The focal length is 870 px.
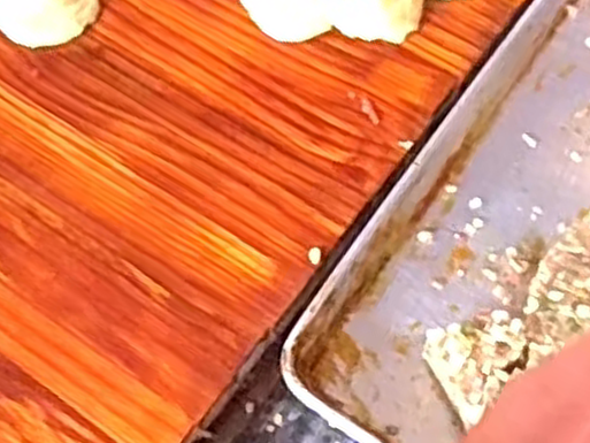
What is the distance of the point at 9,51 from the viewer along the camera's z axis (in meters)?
0.759

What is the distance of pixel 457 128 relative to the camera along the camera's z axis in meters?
0.682

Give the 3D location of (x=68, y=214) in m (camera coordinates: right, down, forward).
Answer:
(-0.174, -0.005, 0.684)

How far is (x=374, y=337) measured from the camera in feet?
2.153

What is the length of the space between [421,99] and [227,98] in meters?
0.158

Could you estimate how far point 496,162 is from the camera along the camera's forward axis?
70.8 cm

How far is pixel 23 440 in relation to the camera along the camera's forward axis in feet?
2.002

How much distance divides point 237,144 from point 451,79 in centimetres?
18.0

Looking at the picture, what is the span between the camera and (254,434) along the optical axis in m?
0.645

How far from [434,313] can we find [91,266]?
0.261 metres

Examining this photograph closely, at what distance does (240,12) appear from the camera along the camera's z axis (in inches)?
29.94

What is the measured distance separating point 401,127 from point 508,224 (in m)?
0.116

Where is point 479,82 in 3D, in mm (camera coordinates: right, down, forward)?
(148, -112, 696)

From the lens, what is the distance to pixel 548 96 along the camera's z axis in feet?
2.401

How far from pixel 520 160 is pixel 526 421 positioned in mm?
434

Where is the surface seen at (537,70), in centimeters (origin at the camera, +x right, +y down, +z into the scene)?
(20.9, -12.9, 74.3)

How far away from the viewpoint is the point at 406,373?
641 millimetres
